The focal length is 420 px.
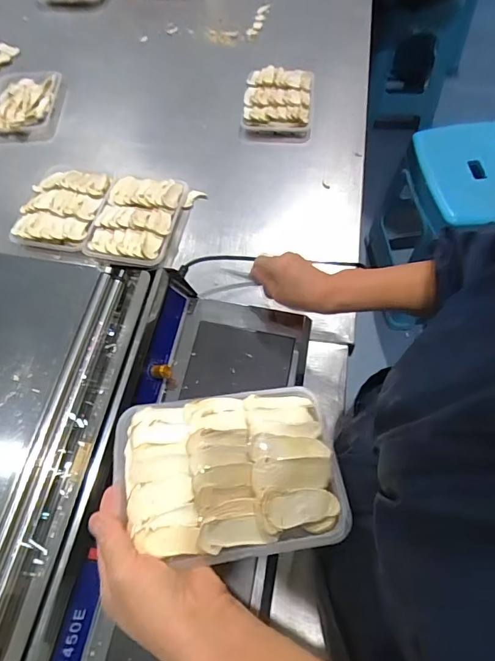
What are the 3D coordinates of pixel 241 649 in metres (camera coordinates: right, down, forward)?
(-0.004, 0.202, 0.268)

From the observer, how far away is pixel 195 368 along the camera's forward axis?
52.2 centimetres

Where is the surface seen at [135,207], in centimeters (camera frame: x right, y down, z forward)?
(-18.3, -20.1, 69.5)

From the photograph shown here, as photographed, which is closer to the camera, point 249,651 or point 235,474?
point 249,651

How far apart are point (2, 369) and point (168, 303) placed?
0.207 metres

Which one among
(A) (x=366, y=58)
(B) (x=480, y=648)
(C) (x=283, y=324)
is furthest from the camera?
(A) (x=366, y=58)

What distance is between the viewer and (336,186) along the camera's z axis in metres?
0.752

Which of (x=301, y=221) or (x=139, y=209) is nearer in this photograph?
(x=139, y=209)

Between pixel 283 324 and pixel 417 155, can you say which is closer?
pixel 283 324

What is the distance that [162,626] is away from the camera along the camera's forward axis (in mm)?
262

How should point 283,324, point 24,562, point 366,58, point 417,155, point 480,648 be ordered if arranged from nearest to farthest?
point 480,648, point 24,562, point 283,324, point 417,155, point 366,58

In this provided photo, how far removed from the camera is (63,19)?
96.3cm

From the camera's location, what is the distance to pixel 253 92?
2.671 ft

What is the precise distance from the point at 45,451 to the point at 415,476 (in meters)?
0.377

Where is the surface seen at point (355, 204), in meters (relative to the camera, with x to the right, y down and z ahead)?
(0.202, -0.236, 0.794)

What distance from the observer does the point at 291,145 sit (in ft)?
2.621

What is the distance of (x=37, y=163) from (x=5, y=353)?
48.4 centimetres

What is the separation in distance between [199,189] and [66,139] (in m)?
0.300

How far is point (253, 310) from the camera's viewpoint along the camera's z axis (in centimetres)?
57.1

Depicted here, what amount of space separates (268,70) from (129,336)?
2.103ft

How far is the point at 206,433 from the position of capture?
35.6cm

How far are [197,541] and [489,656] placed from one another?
0.195 m

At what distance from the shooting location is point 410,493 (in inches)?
8.65
